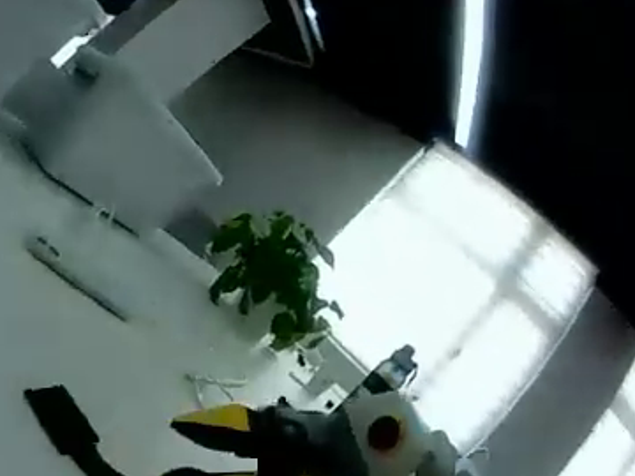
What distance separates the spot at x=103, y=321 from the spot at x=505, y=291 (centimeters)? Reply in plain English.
Best guess: 272 cm.
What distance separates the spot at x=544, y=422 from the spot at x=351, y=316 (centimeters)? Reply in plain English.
Best guess: 169 cm.
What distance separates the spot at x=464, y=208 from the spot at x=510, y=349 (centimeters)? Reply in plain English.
Best guess: 112 cm.
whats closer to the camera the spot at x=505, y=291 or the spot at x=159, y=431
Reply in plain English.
Should be the spot at x=159, y=431.
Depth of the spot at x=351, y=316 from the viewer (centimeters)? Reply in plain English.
Looks like 260 cm.
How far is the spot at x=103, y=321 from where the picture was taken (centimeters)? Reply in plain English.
That's 35 cm.
